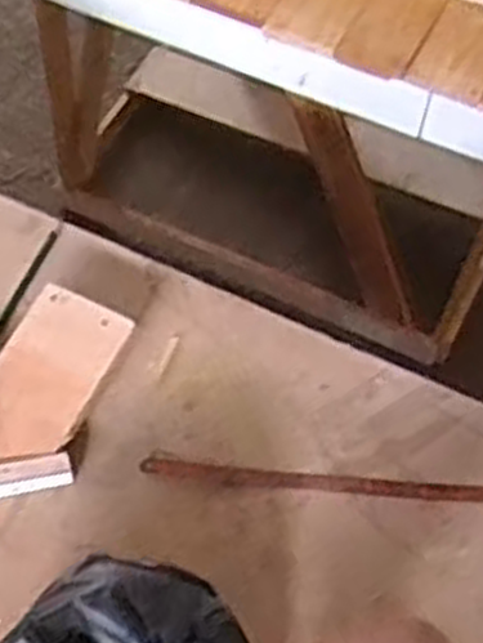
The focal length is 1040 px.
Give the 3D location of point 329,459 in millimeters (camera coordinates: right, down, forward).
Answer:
(68, 108, 805)

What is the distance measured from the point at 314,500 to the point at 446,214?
103.8 centimetres

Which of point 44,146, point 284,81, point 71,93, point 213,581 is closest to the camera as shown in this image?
point 213,581

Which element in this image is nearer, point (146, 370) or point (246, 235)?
point (146, 370)

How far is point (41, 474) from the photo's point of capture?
75.9 centimetres

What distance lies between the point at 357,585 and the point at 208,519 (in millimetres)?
120

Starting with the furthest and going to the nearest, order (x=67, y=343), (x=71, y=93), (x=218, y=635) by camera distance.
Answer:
(x=71, y=93)
(x=67, y=343)
(x=218, y=635)

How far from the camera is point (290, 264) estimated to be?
72.50 inches

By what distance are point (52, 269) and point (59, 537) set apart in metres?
0.237

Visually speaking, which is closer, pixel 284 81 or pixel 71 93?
pixel 284 81

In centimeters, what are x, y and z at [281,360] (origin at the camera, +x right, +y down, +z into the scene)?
(3.3, 3.2, 84.3)

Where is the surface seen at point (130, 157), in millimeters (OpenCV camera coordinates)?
(-208, -307, 1951)

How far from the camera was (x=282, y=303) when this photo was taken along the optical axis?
175.0 centimetres

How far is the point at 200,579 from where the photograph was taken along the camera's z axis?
2.338ft

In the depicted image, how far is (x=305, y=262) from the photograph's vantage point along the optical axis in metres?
1.816

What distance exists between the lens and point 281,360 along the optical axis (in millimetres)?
843

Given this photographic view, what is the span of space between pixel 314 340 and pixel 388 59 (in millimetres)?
543

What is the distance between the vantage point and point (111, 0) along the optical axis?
4.568 ft

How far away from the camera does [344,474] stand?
2.632 feet

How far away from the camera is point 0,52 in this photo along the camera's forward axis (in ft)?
7.014

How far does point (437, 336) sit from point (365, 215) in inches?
12.03

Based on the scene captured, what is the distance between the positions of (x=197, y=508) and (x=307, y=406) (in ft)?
0.416

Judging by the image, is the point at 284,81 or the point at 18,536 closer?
the point at 18,536
